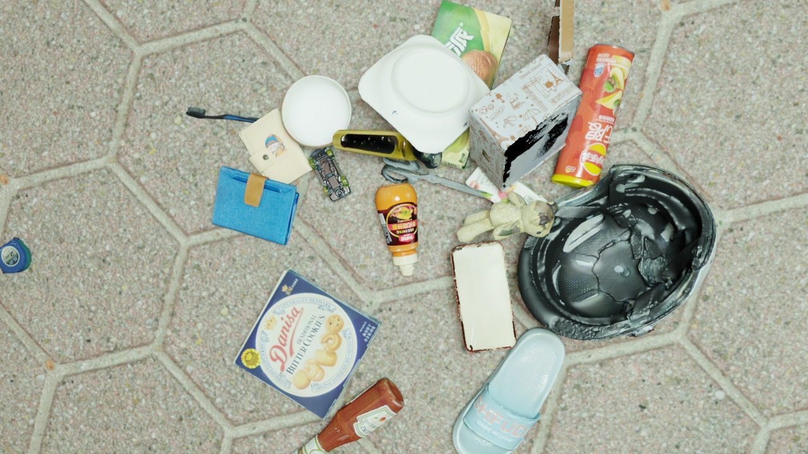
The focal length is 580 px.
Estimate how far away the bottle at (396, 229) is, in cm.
92.6
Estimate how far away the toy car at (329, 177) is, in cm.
94.3
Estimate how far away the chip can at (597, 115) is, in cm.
89.0
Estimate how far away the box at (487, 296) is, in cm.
90.6
